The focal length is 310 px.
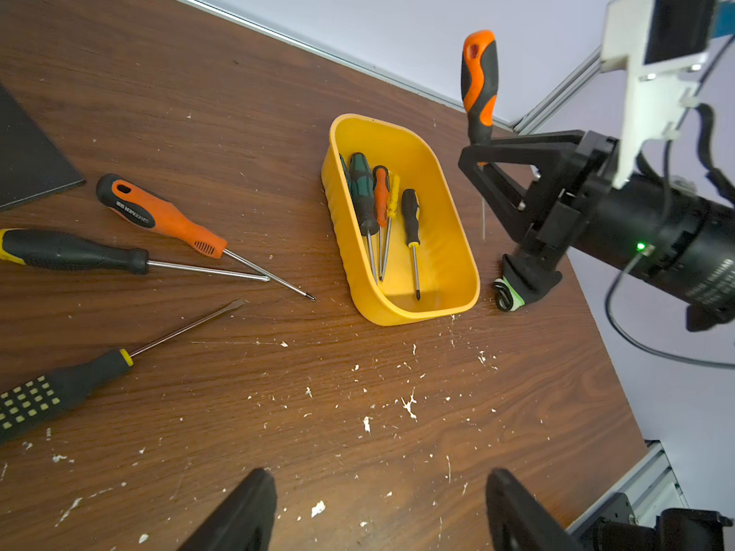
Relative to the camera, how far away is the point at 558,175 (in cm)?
20.7

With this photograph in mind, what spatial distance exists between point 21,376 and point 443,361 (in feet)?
1.250

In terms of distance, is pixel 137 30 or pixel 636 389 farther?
pixel 636 389

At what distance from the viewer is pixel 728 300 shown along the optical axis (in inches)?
6.94

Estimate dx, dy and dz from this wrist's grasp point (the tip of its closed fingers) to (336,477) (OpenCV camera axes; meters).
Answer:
(-0.031, 0.120, 0.186)

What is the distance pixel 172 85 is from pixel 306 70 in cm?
19.3

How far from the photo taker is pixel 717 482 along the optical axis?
509 mm

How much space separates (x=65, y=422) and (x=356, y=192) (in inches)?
12.93

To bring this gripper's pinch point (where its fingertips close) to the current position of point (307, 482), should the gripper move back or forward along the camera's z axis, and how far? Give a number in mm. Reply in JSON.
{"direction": "forward", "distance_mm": 174}

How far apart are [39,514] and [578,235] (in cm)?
38.0

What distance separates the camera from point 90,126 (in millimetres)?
303

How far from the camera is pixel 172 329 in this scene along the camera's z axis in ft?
0.871

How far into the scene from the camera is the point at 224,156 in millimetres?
358

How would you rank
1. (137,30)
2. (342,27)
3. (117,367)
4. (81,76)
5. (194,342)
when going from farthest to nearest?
(342,27)
(137,30)
(81,76)
(194,342)
(117,367)

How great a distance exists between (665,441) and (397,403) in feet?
2.047

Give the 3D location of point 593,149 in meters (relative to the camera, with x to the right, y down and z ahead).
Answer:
(0.149, -0.077, 0.204)

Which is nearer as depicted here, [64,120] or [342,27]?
[64,120]

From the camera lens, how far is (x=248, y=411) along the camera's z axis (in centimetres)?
26.7

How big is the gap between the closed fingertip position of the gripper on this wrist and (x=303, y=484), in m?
0.216

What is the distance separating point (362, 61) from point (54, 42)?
40.4 cm

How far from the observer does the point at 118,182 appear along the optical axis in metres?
0.265

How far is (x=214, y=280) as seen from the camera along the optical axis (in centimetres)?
29.8

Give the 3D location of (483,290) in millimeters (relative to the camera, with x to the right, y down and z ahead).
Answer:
(187, 25, 488)

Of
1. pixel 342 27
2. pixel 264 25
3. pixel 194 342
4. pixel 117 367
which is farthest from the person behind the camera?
pixel 342 27

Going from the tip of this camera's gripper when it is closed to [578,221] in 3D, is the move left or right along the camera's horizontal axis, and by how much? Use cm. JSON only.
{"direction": "right", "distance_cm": 13.1}

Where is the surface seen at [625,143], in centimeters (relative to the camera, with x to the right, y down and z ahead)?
(15.6, -7.4, 18.7)

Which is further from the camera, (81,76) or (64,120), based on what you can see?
(81,76)
